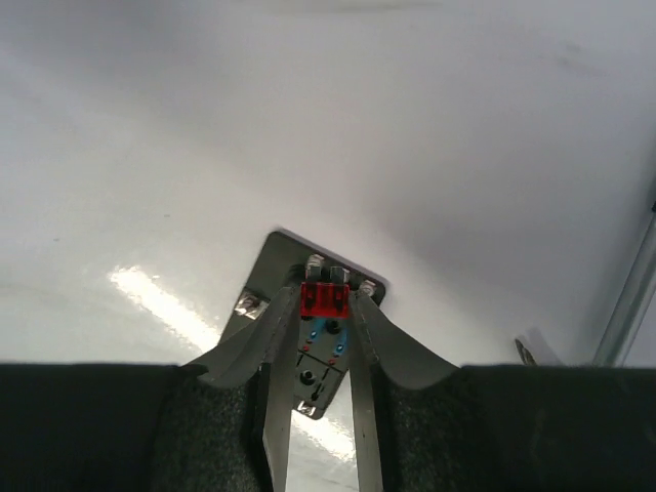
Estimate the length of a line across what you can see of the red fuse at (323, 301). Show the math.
Physical size ≈ 1.3 cm
Edges: (323, 317), (325, 283)
Size in the image = sqrt((325 - 323)^2 + (317 - 283)^2) = 34 px
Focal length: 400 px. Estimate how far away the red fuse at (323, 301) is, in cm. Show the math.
Depth = focal length * physical size / size in the image = 400 * 1.3 / 34 = 15.3 cm
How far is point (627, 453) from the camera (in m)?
0.030
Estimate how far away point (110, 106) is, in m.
0.225
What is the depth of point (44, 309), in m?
0.241
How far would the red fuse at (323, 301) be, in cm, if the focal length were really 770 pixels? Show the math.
Depth = focal length * physical size / size in the image = 770 * 1.3 / 34 = 29.4 cm
